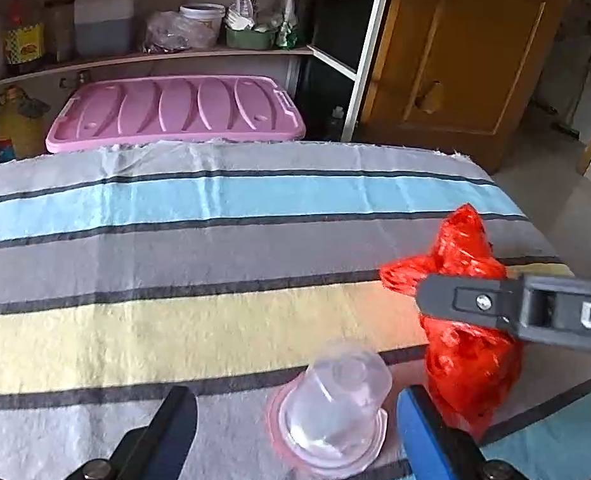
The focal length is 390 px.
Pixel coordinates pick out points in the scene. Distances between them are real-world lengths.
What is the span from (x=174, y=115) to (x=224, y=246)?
2.130 feet

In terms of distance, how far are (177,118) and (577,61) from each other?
136.68 inches

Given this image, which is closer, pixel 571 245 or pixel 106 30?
pixel 106 30

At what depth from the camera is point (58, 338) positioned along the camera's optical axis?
5.85 inches

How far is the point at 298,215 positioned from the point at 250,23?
0.929 m

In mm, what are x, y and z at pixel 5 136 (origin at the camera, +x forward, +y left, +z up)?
(849, 806, 323)

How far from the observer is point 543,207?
1.488 metres

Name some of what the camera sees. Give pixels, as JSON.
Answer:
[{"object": "clear plastic cup", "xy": [339, 394]}]

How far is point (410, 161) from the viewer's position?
0.323m

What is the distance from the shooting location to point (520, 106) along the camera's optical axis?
134.3 cm

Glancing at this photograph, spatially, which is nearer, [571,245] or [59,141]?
[59,141]

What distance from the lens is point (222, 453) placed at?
0.127m

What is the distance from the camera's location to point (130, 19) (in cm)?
82.6

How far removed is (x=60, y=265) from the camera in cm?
18.0

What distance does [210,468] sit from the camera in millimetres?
121

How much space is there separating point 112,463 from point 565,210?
1.996 metres

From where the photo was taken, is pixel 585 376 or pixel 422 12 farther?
pixel 422 12

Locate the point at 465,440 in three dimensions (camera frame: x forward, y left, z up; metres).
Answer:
(0.081, -0.043, -0.049)
